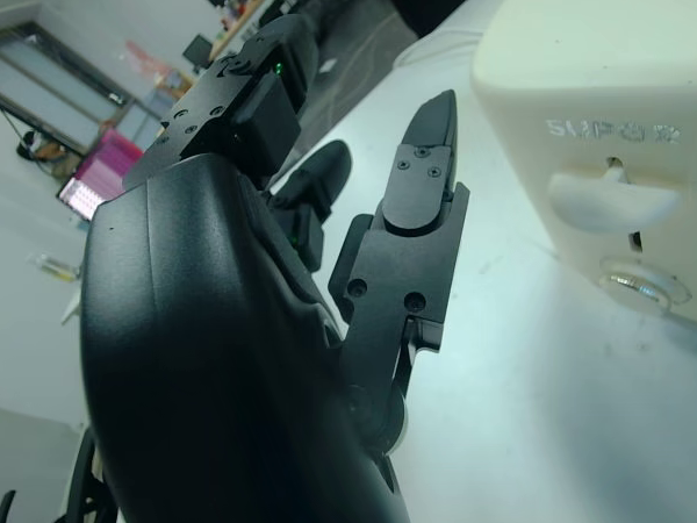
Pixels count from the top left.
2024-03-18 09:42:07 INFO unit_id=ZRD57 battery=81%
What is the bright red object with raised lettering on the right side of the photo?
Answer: It's cream-coloured, not red.
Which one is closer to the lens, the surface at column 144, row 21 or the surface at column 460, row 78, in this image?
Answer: the surface at column 460, row 78
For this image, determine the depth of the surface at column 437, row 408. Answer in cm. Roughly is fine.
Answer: about 22 centimeters
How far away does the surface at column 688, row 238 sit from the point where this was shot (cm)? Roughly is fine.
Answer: about 11 centimeters
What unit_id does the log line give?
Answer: ZRD57
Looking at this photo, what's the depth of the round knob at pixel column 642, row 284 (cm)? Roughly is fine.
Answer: about 13 centimeters
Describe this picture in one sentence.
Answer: A black robotic hand is seen close up above a white surface, with a cream-coloured object with raised lettering on the right and a cluttered room in the background.
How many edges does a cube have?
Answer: 12
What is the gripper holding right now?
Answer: Nothing.
